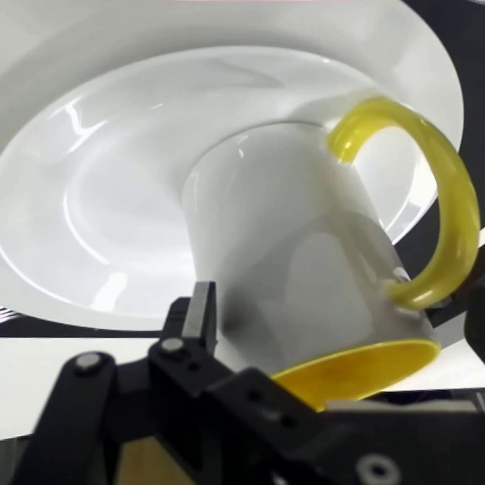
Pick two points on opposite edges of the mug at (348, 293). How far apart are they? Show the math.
True span ≈ 11.2 cm
Edges: (308, 124), (373, 393)
Apparent span = √((373 - 308)² + (393 - 124)²) = 277 px
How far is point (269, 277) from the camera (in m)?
0.155
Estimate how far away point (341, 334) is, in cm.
14.2
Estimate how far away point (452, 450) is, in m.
0.079
